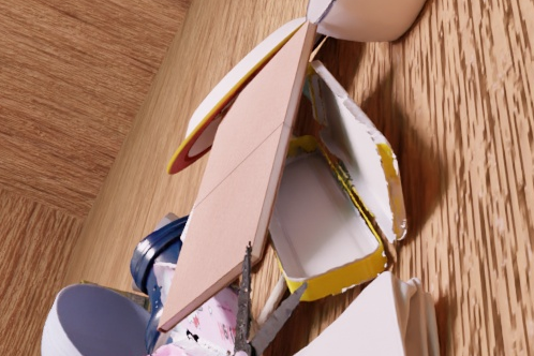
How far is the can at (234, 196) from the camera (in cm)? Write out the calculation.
Edge pixels: (266, 135), (234, 277)
Actual size: about 13.2 cm
Size in the image = sqrt((266 - 234)^2 + (277 - 135)^2) = 146 px
Focal length: about 980 px
Distance from the camera = focal length * actual size / size in the image = 980 * 13.2 / 146 = 88.6 cm
